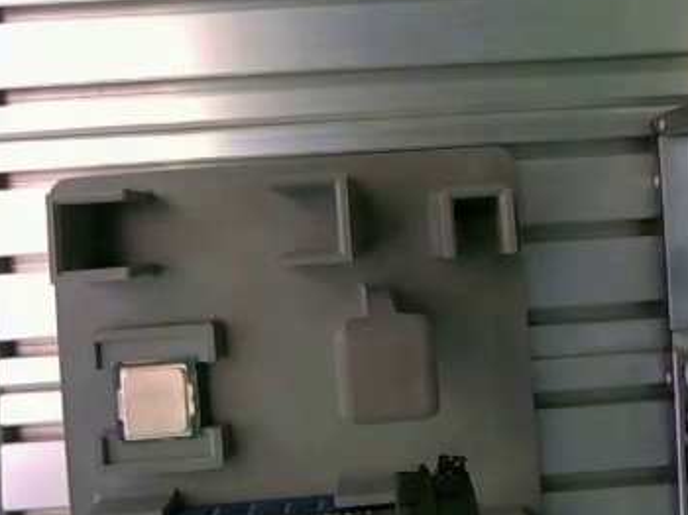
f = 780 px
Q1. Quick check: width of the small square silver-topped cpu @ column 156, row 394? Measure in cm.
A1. 3 cm

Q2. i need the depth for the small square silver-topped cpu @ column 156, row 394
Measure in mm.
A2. 346 mm

